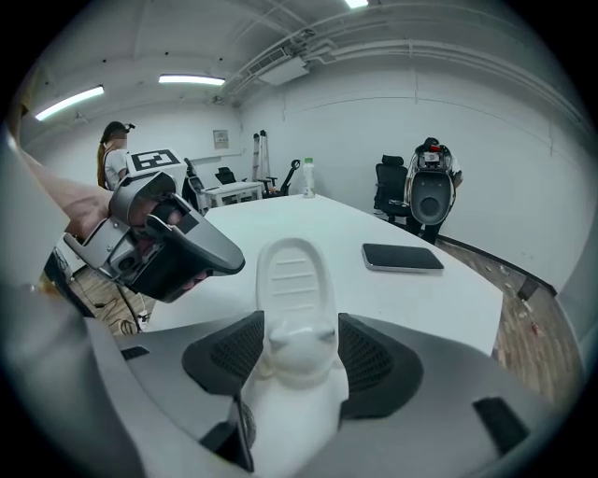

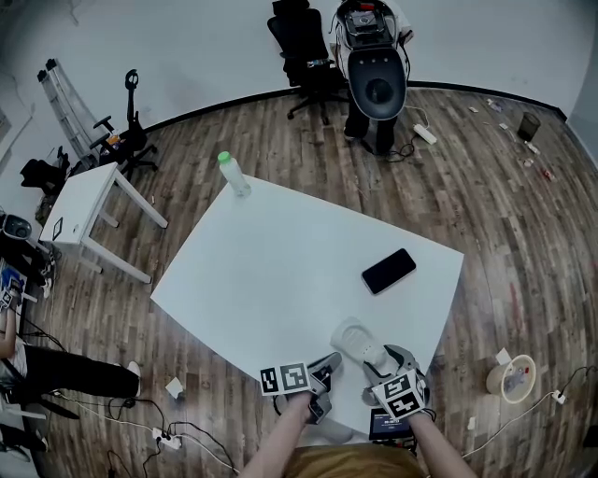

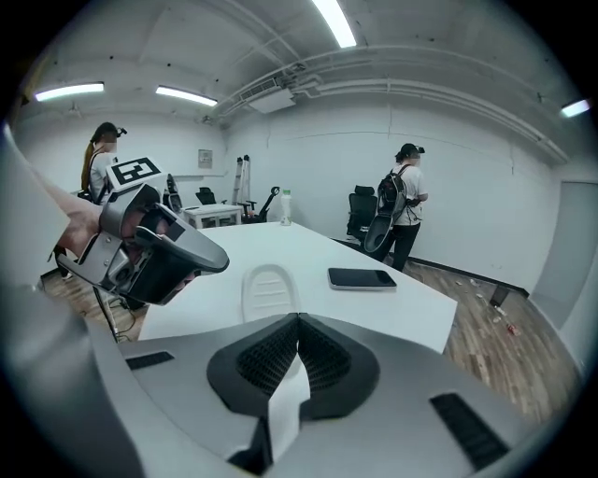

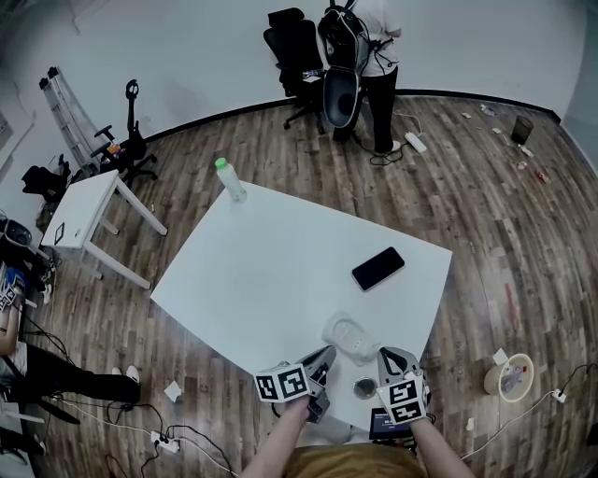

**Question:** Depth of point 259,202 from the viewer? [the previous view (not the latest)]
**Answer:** Depth: 11.2 ft.

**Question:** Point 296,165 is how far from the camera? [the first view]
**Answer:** It's roughly 7.8 ft from the lens.

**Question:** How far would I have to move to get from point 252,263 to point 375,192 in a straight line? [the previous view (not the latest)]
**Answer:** Straight line: 8.0 ft.

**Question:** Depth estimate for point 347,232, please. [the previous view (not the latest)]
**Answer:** That's 7.1 ft.

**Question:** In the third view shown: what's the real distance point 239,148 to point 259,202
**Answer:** I get 5.5 ft.

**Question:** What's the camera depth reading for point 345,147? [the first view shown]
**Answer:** Estimated at 6.9 ft.

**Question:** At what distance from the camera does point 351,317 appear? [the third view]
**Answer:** Roughly 0.7 ft.

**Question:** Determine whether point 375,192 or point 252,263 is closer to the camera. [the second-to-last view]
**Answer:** That's point 252,263.

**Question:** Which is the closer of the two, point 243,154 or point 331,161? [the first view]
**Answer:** Point 331,161, by the look of it.

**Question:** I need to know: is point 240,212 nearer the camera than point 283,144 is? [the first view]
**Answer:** Yes.

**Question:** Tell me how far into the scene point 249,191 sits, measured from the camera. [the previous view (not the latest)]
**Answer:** I'd say 11.4 ft.

